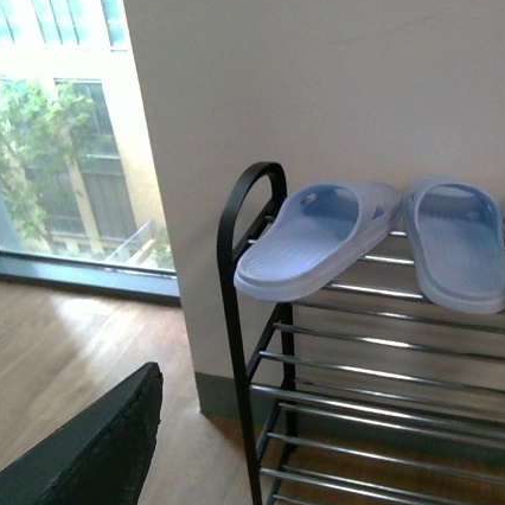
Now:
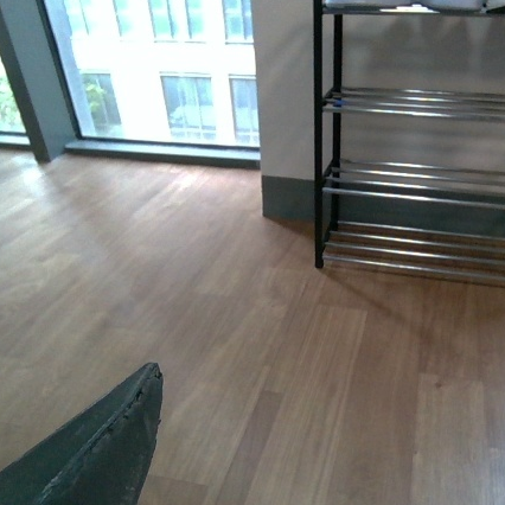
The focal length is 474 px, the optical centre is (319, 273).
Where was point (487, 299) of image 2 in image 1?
hidden
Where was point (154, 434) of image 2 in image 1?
on the gripper
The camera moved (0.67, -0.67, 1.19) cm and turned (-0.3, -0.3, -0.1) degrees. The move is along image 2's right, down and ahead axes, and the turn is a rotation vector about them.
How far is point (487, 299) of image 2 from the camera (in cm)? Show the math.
Match in image 1: hidden, so can't triangulate
Depth ≈ 100.2 cm
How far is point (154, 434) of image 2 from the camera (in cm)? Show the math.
Match in image 1: it moves with the camera, so can't triangulate
Depth ≈ 9.5 cm
